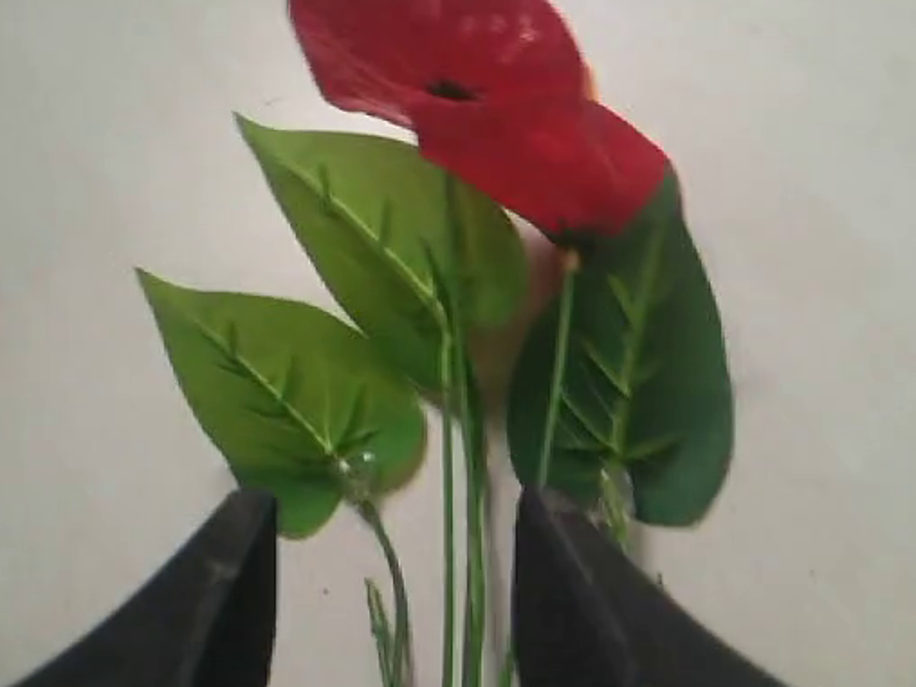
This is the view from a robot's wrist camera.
Q1. In which direction and by how much should the end effector translate sideways to align with the green stems seen at [475, 626], in cm? Tell me briefly.
A1. About 2.6 centimetres to the right.

Q2. How far to go forward till I'm level with the green stems seen at [475, 626], in cm? Tell me briefly.
A2. Around 13.3 centimetres forward.

Q3. In the hand cam, gripper up or down to aim squarely at the green stems seen at [475, 626]? Tell me briefly.
A3. Down in the wrist-cam view.

